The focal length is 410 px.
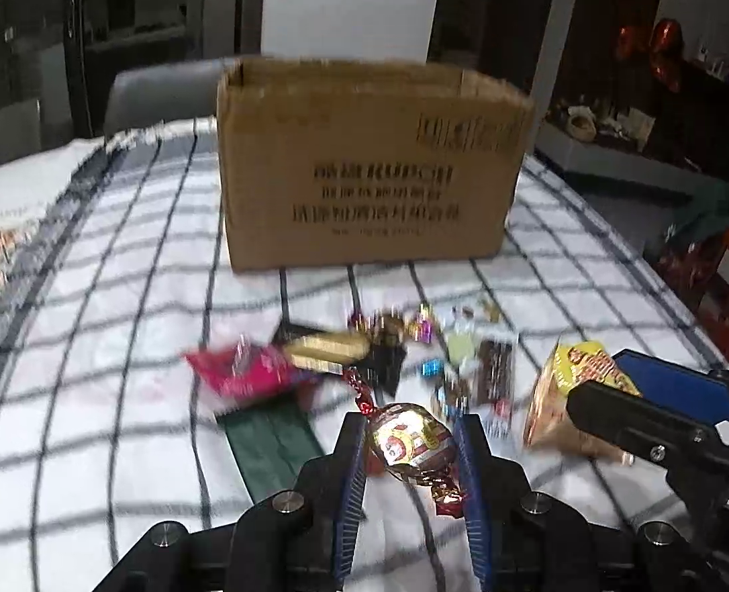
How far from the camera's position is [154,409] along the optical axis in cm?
22.9

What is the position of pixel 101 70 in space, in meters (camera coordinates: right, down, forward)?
(-2.207, -1.852, 2.500)

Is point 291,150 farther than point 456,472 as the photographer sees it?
Yes

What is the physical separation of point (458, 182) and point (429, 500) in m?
0.23

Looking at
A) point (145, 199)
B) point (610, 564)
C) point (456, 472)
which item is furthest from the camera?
point (145, 199)

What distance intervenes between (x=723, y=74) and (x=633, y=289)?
3377 millimetres

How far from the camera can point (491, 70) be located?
2.94 metres

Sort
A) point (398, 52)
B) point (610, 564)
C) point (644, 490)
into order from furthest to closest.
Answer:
point (398, 52) > point (644, 490) > point (610, 564)

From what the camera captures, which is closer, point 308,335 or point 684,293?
point 308,335

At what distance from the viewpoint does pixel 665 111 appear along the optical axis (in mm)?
2090

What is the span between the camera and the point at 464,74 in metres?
0.37

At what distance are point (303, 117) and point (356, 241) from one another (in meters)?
0.11

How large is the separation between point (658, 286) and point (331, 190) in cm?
35.1

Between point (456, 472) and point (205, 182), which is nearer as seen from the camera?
point (456, 472)

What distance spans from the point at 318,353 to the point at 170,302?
0.446 ft

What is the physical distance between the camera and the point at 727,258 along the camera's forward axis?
0.46 m

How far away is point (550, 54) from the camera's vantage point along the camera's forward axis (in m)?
2.14

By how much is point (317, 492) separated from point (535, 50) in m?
3.05

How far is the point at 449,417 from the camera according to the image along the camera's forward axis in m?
0.23

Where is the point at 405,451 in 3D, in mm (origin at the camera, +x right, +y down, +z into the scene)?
(11, 44, 112)

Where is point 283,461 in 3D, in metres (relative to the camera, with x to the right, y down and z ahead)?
(-0.044, 0.086, 0.203)

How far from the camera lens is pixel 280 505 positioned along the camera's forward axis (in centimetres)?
7.7

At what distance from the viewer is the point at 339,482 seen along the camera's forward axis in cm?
8.6
